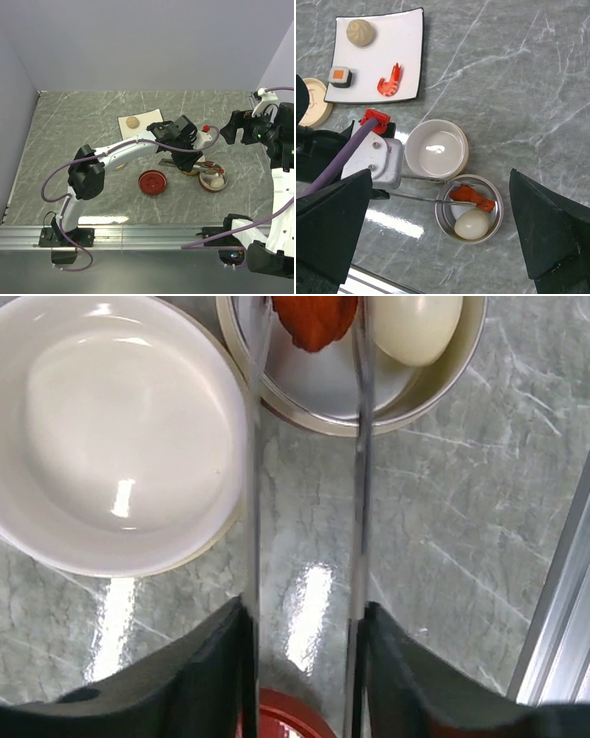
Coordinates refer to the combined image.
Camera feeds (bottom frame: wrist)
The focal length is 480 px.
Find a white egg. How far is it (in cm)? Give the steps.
Pixel: (415, 305)
Opposite edges: (371, 312), (460, 312)
Span in the image = 460 - 371 = 89 px
Real span ≈ 4.0 cm
Distance from the camera = focal length * real span / span in the image = 480 * 4.0 / 89 = 21.6 cm
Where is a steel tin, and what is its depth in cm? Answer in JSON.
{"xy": [309, 385], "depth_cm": 23.8}
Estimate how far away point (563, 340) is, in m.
0.273
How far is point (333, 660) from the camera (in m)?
0.284
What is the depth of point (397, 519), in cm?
27.4
